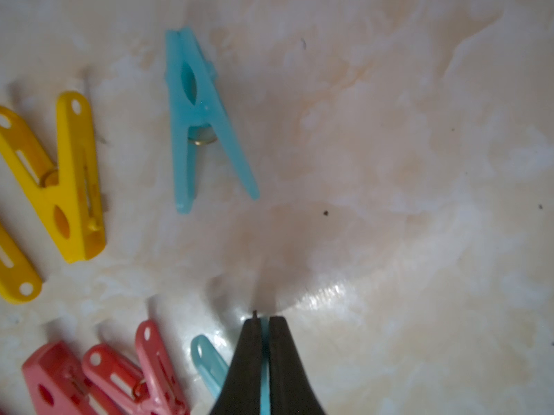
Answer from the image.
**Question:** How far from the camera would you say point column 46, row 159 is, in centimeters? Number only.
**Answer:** 8.0

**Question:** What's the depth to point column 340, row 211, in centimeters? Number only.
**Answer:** 9.8

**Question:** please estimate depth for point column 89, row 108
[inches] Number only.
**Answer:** 3.1

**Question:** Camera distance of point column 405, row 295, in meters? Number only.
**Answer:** 0.110

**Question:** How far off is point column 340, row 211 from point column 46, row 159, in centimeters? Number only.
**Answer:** 11.5

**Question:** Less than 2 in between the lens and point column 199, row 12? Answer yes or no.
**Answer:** No

